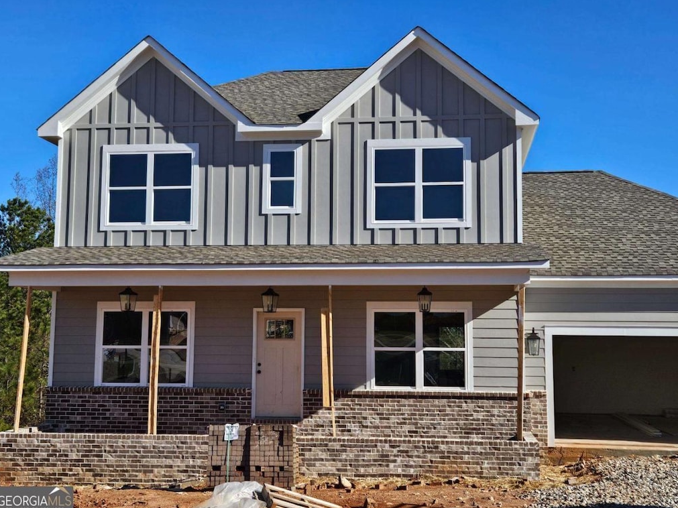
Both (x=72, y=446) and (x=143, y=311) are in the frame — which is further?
(x=143, y=311)

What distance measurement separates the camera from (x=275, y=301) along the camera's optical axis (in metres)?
11.9

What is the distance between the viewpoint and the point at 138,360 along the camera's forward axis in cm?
1263

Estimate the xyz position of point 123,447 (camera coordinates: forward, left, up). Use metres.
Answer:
(10.19, 3.31, -2.97)

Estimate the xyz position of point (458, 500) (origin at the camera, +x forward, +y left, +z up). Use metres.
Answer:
(8.82, -1.59, -3.28)

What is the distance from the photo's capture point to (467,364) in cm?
1196

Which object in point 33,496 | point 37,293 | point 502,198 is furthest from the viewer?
point 37,293

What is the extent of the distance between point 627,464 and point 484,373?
2.68 meters

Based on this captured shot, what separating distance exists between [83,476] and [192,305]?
360cm

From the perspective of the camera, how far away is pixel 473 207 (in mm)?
12234

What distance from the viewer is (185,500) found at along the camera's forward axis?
28.9ft

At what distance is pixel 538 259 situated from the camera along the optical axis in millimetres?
10287

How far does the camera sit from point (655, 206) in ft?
47.1

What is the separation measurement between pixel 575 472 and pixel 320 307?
516 cm

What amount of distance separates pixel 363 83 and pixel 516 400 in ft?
21.1

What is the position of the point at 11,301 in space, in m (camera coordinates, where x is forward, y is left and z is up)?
(23.57, 11.63, -1.70)

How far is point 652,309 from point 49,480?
416 inches

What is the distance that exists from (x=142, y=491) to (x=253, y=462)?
1729 millimetres

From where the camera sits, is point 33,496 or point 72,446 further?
point 72,446

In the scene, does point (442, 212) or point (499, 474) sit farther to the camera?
point (442, 212)

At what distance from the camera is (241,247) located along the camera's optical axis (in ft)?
40.7

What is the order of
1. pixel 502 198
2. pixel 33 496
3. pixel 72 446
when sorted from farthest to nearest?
pixel 502 198
pixel 72 446
pixel 33 496

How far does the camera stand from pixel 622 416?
15102 millimetres
